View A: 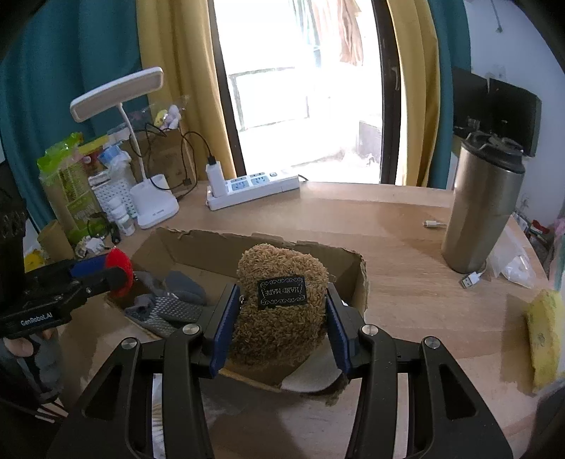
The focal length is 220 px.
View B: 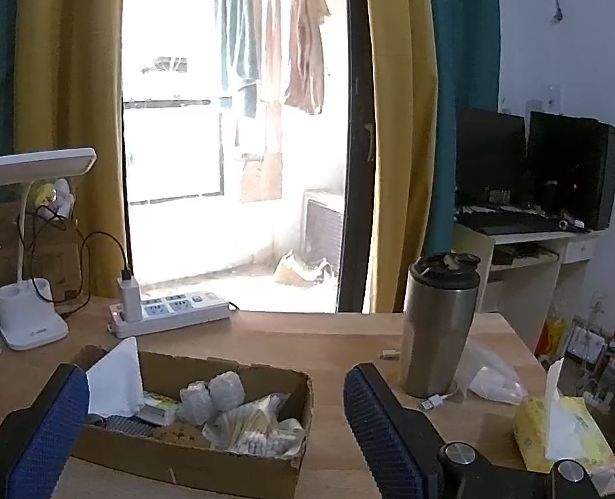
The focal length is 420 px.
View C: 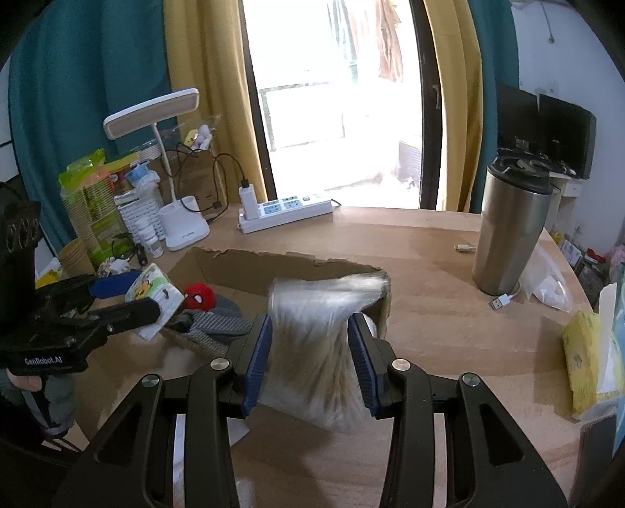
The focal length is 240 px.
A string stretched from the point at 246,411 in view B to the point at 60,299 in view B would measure 0.46 metres.
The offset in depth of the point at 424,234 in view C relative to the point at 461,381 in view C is 0.32 metres.
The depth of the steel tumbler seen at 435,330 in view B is 0.46 metres.
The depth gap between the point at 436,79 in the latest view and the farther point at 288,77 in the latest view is 0.55 metres.
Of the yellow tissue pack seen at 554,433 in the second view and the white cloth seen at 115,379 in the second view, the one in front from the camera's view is the yellow tissue pack.
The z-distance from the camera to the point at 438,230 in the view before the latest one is 1.23 metres.
